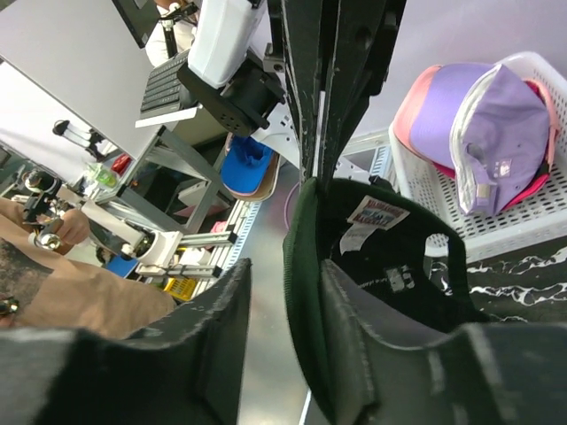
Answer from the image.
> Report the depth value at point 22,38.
Roughly 168 centimetres
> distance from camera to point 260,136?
Roughly 49 centimetres
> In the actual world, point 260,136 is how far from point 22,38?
Roughly 190 centimetres
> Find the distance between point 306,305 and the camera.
Roughly 13 centimetres
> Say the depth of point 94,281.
Roughly 96 centimetres
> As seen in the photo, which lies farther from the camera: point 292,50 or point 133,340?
Point 292,50
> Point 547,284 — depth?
Roughly 46 centimetres
